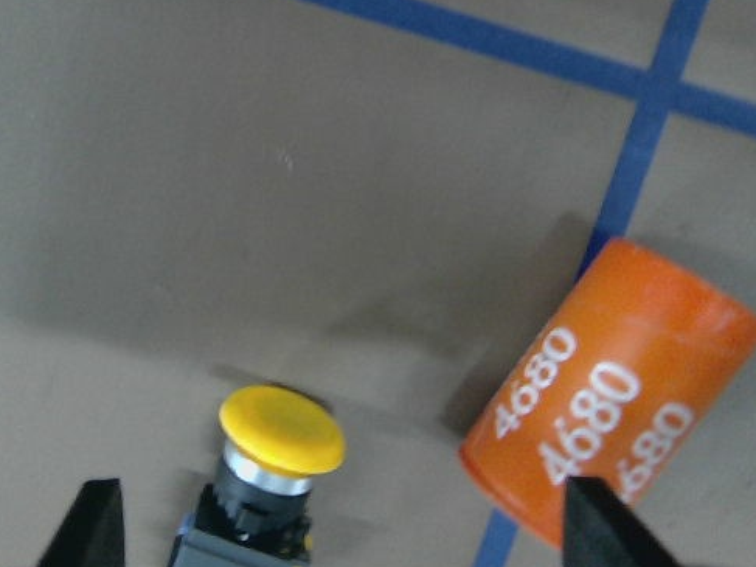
Give me the longest visible dimension of the orange cylinder seen at (645, 344).
(A) 7.8 cm
(B) 13.0 cm
(C) 2.8 cm
(D) 4.7 cm
A
Not the length, the width: how wide is the yellow cap seen at (278, 427)?
(A) 1.0 cm
(B) 3.7 cm
(C) 1.9 cm
B
Checking: how far is the yellow cap seen at (278, 427) from my camera right now?
(A) 20.5 cm
(B) 33.9 cm
A
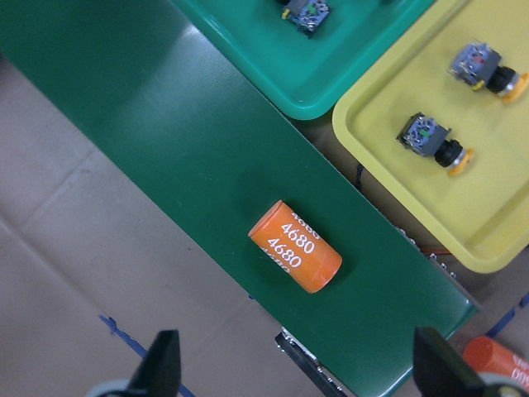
Checking: how far is the orange cylinder seen at (293, 244) from my camera right now?
(A) 18.9 cm
(B) 34.3 cm
B
